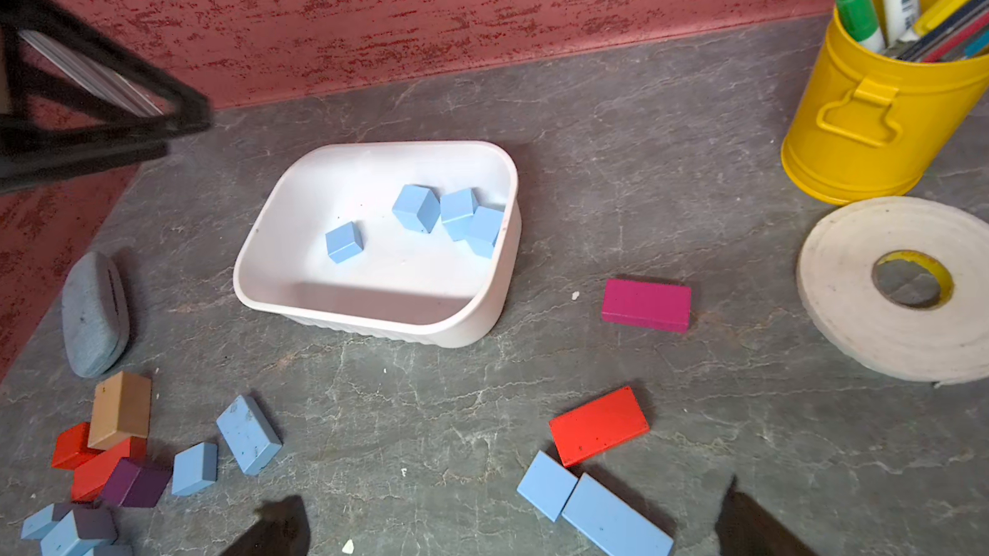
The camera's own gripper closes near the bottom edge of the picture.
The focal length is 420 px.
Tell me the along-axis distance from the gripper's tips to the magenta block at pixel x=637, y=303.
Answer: about 8.2 in
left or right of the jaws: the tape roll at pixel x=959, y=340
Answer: right
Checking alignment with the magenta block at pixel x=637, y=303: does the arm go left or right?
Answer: right
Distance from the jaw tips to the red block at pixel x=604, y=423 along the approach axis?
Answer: about 5.9 in
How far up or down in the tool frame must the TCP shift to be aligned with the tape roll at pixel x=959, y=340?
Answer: down by 2.0 in
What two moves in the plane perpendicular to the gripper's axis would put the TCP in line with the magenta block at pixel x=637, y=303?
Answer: right by 3.7 in, down by 2.4 in
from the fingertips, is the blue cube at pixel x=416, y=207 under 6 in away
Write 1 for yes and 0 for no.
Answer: 0
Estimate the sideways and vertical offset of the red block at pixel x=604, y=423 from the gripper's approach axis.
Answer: right by 2.5 in, down by 4.4 in
